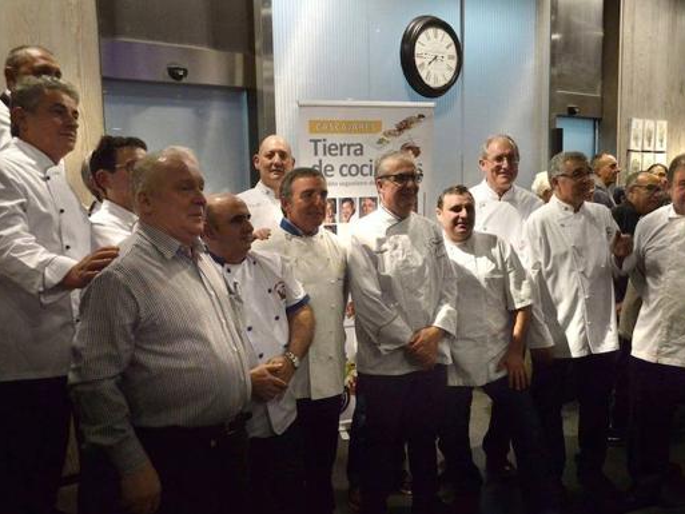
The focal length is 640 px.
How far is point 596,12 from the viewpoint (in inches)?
262

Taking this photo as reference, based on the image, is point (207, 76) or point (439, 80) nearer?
point (207, 76)

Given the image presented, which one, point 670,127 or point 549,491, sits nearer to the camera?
point 549,491

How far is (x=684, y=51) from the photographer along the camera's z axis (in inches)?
298

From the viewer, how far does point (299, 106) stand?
3.86 metres

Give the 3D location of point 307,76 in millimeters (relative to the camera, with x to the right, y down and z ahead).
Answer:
(-244, -1277, 4581)

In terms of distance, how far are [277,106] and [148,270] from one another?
287 centimetres

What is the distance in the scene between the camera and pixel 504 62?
19.2 feet

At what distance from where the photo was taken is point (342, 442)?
13.1 ft

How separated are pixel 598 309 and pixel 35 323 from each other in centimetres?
243

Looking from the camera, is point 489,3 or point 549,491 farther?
point 489,3

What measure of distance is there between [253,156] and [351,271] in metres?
1.88

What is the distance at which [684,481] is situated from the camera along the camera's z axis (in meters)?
3.17

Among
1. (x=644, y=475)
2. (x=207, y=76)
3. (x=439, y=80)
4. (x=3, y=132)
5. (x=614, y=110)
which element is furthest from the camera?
(x=614, y=110)

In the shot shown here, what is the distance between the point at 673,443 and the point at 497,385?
159cm

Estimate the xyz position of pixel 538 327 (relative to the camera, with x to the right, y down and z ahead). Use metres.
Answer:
(0.93, 0.33, 3.01)

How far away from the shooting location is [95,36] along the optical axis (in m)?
3.54

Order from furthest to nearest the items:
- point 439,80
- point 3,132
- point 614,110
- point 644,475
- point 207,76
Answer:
point 614,110
point 439,80
point 207,76
point 644,475
point 3,132

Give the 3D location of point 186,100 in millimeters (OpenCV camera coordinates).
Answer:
(-992, -994, 4148)

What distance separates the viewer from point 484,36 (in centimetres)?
569

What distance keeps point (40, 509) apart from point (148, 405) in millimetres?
836

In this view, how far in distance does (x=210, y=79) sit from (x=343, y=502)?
8.76 feet

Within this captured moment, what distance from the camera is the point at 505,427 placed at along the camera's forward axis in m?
3.13
